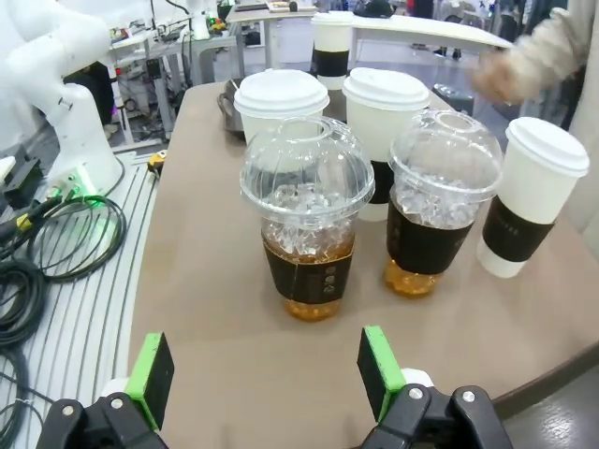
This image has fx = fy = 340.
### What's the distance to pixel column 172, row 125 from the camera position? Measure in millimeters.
2286 mm.

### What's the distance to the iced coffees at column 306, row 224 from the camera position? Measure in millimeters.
204 mm.

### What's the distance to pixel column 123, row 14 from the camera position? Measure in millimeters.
1668 mm.

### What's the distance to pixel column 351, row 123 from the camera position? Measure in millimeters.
332 mm.

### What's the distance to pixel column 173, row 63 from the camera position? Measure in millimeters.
2220 mm.

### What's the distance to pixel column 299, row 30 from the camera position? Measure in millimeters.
3644 mm.

